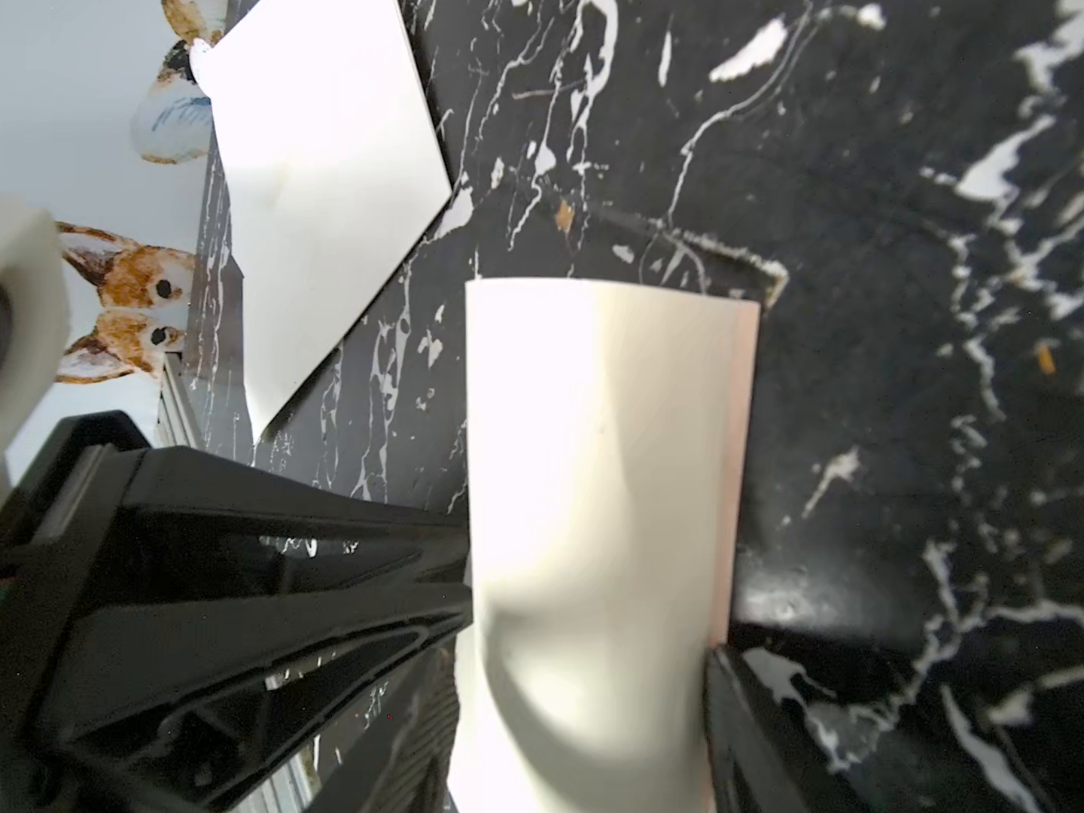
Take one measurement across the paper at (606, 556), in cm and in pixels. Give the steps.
Real size ≈ 5.0 cm
Edge pixels: (471, 552), (732, 561)
Apparent size = √((732 − 471)² + (561 − 552)²) = 261 px
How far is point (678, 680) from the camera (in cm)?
8.7
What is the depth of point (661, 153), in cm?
11.0
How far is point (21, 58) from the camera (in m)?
0.39
